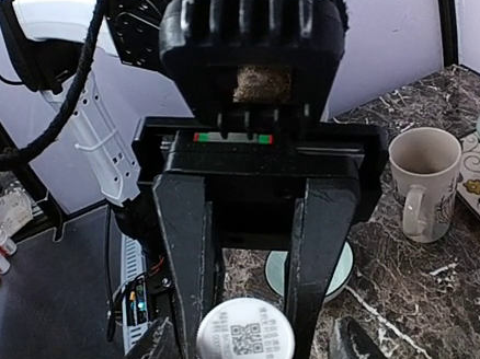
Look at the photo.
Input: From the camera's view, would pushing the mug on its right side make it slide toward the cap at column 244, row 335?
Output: Yes.
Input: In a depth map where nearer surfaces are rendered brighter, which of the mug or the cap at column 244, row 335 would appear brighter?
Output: The cap.
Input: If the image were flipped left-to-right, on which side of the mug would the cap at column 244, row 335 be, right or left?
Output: Right.
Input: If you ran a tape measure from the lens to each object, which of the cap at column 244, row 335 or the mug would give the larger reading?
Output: The mug.
